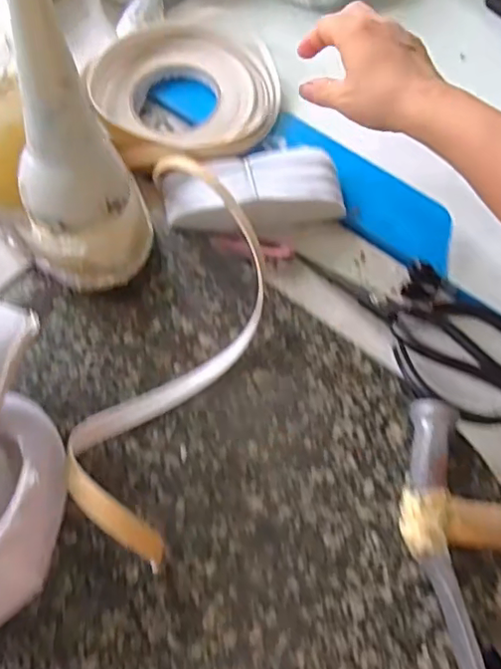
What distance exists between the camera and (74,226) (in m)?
0.361

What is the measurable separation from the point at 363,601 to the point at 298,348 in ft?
0.515

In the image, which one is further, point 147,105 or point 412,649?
point 147,105

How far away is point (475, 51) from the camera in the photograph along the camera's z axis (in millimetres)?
535

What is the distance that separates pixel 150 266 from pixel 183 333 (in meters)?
0.061

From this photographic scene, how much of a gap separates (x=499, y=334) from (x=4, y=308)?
1.081ft

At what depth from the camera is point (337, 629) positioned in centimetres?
32.9

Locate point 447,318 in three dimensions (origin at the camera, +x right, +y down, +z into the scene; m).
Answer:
(0.145, -0.013, 0.422)

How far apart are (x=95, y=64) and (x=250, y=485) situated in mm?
369

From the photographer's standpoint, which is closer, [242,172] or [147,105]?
[242,172]

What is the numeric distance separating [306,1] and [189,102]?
165 millimetres

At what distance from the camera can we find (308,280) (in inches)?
17.28

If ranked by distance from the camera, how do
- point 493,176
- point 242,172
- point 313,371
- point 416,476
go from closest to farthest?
point 493,176, point 416,476, point 313,371, point 242,172

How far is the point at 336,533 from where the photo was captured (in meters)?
0.349

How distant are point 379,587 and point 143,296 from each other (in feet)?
0.789

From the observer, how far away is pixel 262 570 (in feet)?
1.116

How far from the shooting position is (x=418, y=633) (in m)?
0.328

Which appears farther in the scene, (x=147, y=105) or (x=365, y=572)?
(x=147, y=105)

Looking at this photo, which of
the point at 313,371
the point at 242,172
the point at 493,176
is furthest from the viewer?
the point at 242,172

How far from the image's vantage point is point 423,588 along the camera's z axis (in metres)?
0.336

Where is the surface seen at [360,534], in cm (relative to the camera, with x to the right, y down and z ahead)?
(6.5, 11.7, 34.8)

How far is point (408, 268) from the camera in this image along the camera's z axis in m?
0.437

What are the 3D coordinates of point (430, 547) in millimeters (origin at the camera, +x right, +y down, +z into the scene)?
(99, 116, 323)
